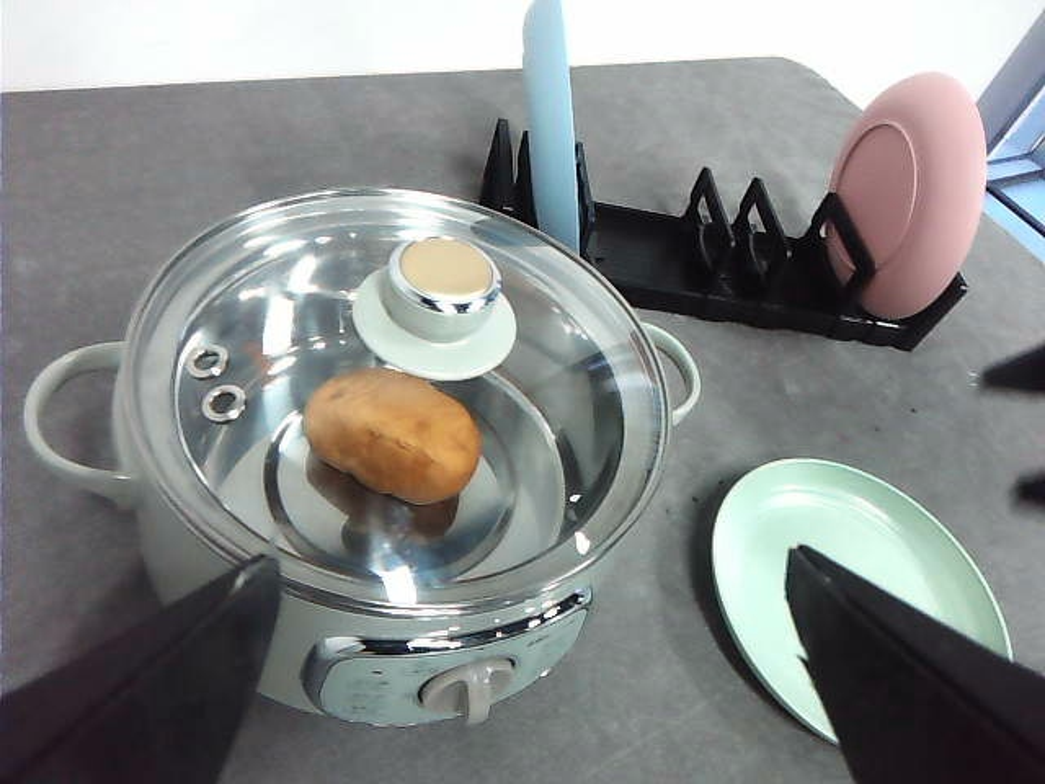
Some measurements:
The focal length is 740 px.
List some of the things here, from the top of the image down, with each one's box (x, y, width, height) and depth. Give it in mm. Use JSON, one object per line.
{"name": "light blue plate", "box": [522, 0, 58, 252], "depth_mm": 464}
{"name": "pink plate", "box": [828, 74, 158, 244], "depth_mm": 564}
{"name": "black dish rack", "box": [478, 119, 490, 232], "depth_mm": 649}
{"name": "electric cooking pot", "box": [24, 189, 675, 536], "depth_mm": 269}
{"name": "clear glass lid", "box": [119, 189, 550, 423], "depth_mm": 353}
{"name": "brown potato", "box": [304, 368, 178, 137], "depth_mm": 363}
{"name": "light green plate", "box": [712, 459, 300, 283], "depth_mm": 528}

